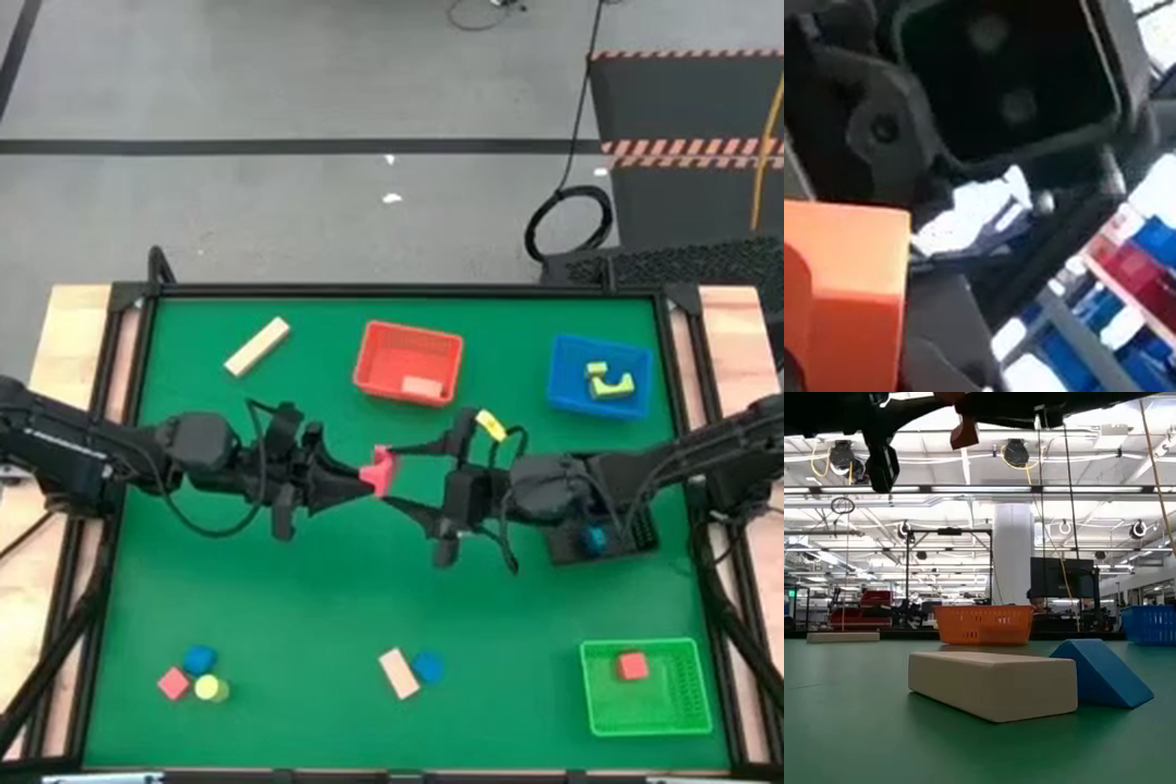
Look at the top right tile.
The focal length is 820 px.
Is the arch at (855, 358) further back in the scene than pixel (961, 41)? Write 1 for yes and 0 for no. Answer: 0
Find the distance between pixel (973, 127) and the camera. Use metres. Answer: ~0.194 metres.
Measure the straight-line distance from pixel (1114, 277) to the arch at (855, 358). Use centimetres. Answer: ~419.3 centimetres.
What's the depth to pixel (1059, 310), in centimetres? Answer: ~418.2 centimetres.
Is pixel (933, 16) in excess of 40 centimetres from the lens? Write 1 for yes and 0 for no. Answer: 0
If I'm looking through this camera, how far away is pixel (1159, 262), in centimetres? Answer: ~417.5 centimetres.
